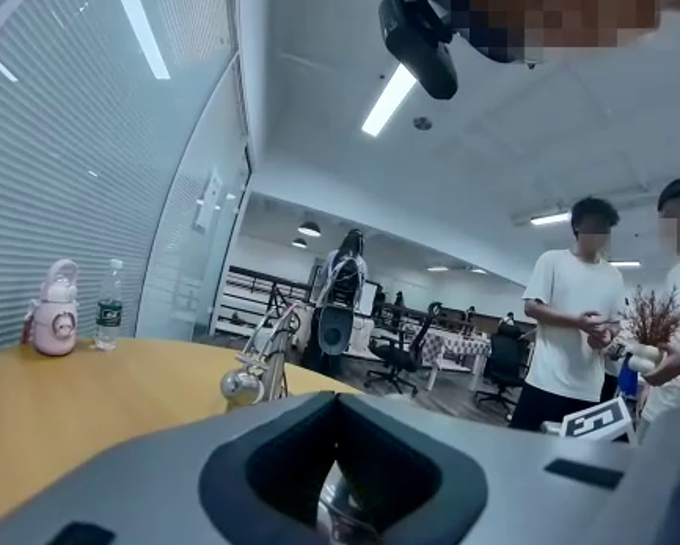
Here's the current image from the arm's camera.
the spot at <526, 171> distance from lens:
3.23 meters
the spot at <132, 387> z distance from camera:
0.36 meters
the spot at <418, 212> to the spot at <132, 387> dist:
4.27 meters
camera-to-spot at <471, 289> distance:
4.93 meters
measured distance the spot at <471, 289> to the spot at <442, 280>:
0.78 meters
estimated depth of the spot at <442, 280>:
4.91 meters
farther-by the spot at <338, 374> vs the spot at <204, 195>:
1.08 meters
